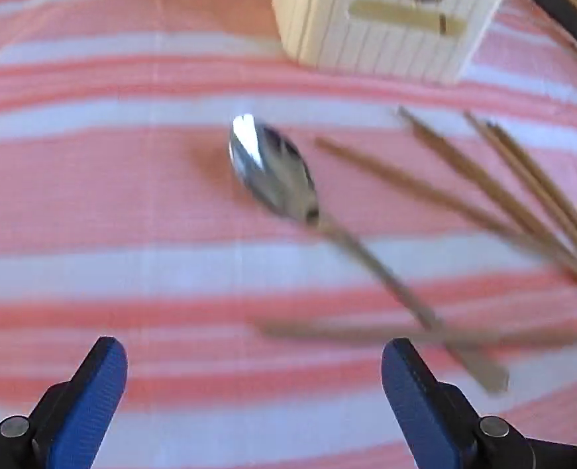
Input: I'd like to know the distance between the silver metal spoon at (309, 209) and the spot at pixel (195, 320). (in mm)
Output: About 84 mm
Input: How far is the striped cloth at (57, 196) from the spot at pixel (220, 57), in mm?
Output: About 156 mm
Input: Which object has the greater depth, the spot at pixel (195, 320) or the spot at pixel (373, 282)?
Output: The spot at pixel (373, 282)
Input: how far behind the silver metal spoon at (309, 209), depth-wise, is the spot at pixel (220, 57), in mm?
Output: About 60 mm
